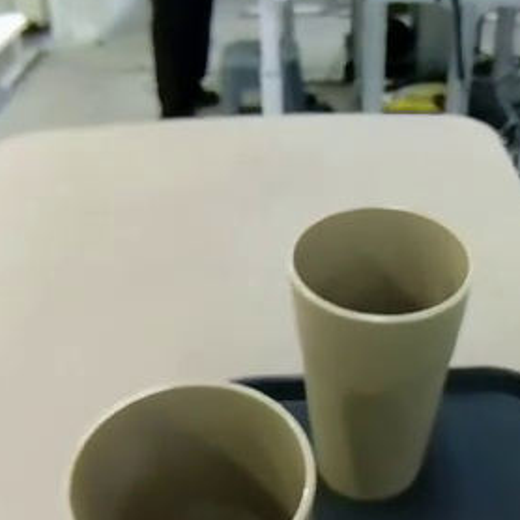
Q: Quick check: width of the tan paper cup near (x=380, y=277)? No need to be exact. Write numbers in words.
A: three inches
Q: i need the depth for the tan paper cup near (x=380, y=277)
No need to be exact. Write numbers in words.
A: fourteen inches
